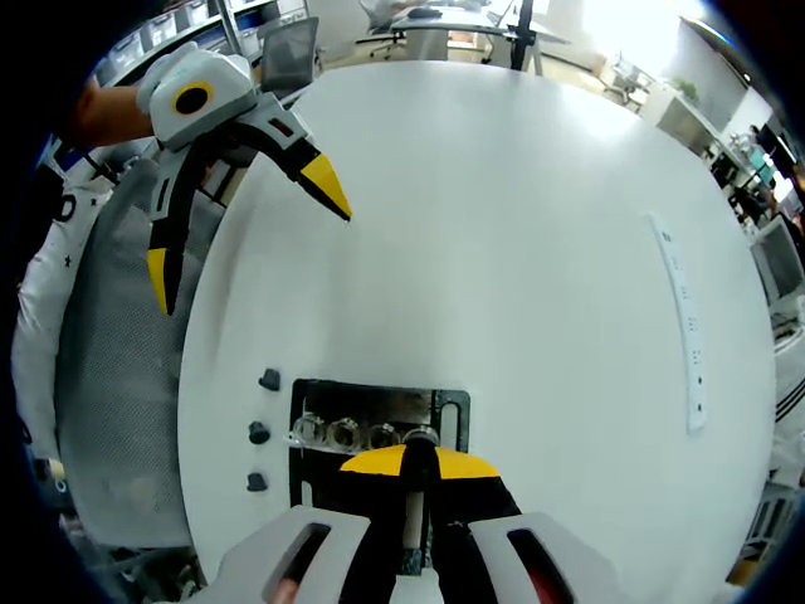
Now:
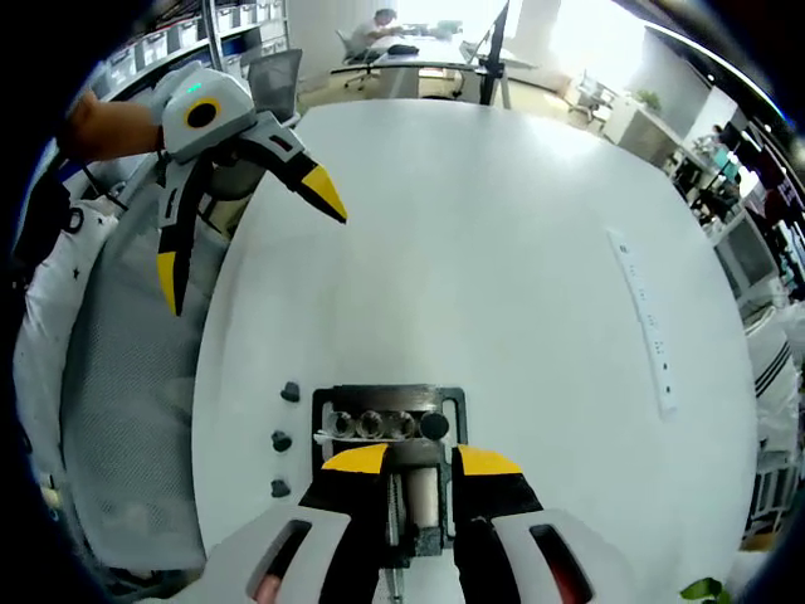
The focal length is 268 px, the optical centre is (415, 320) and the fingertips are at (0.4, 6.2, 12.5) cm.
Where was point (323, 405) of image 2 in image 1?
[304, 399]
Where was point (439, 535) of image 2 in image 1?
[421, 552]
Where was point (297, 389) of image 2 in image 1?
[277, 377]
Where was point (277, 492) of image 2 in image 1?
[253, 486]
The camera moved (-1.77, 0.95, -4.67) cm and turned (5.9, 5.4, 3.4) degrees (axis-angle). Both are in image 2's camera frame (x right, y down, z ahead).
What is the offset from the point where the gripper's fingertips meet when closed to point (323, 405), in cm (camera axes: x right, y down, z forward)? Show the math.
Same point in image 1: (304, 399)
Lens distortion: small
Corrected for the turn = (304, 399) rotated by (-5.9, -5.4, -3.4) degrees = (274, 442)
Parallax in x = 274 - 323 = -49 px
Pixels from centre = 274 - 415 = -141 px
Depth = (focal length * move right - pixels from centre * move ahead) / parallax = (268 * (-1.77) - (-141) * (-4.67)) / (-49) = (-474.36 - 658.47) / (-49) = -1132.83 / (-49) = 23.1 cm
Right of the camera: about -8.6 cm
Down from the camera: about 8.0 cm
From the fingertips = (right, down, depth) - fingertips = (-8.6, 8.0, 23.1) - (0.4, 6.2, 12.5) = (-9.0, 1.8, 10.6) cm
Between the fingers? no
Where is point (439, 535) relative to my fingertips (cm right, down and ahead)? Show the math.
Same point in image 1: (421, 552)
Lens distortion: too large to triangulate
Depth by eye: about 16.5 cm
Right of the camera: about 2.0 cm
Down from the camera: about 17.5 cm
From the fingertips = (right, down, depth) - fingertips = (2.0, 17.5, 16.5) - (0.4, 6.2, 12.5) = (1.6, 11.3, 4.0) cm
Between the fingers? no
